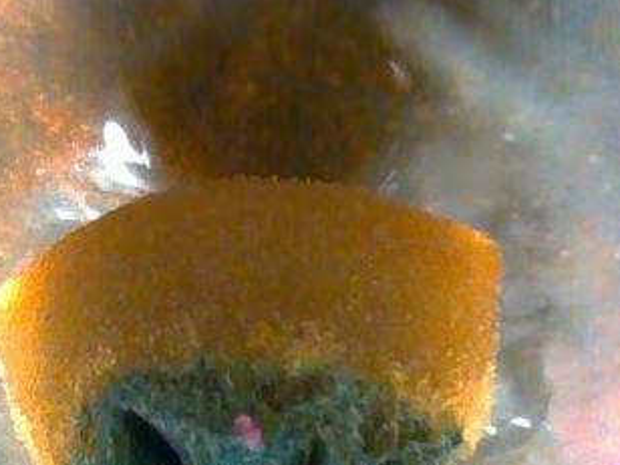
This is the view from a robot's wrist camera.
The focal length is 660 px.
**How far is the spot at (544, 449) from where the picture was taken?**
around 0.15 m

**How far is the sponge at (248, 321) from where the picture was taken?**
around 0.07 m

**How far is the spot at (379, 443) from where the picture was taken?**
around 0.07 m

**How far is the spot at (208, 103) from where the picture was taken?**
around 0.10 m

**How far is the spot at (220, 13) from where the picture was taken?**
around 0.09 m

